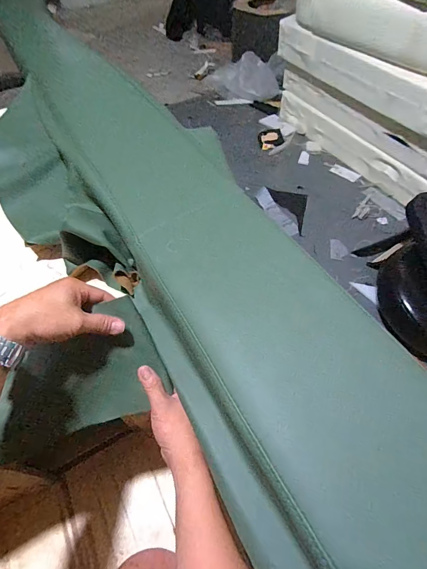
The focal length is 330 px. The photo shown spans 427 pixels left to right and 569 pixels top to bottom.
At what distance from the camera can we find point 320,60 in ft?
3.80

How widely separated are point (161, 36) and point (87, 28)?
0.53 m

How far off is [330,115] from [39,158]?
1083 mm

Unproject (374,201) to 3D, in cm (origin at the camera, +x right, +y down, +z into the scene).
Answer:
(56.4, -29.2, 117.3)

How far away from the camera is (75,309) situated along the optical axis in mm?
384

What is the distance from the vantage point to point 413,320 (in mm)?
848

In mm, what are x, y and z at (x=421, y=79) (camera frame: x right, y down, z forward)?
(570, -560, 917)

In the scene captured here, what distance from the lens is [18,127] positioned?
72.4 cm

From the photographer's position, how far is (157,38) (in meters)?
2.00

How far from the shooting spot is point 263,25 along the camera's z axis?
1.66 metres

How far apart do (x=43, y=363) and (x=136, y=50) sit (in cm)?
209.6

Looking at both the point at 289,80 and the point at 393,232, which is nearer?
the point at 393,232

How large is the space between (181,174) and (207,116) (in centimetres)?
112.4

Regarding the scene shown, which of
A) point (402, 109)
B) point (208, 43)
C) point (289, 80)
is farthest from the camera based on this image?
point (208, 43)

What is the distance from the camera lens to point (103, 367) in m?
0.47

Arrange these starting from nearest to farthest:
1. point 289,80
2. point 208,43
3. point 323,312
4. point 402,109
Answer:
point 323,312
point 402,109
point 289,80
point 208,43

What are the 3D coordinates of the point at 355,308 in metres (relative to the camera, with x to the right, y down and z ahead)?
(0.151, 0.026, 0.356)

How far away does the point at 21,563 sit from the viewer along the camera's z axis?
26.35 inches

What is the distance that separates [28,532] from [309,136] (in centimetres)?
151.4

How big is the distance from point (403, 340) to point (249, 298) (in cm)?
67.3

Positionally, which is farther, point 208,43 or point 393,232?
point 208,43

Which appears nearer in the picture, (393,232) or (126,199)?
(126,199)

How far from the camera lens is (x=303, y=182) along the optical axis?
126.7 cm
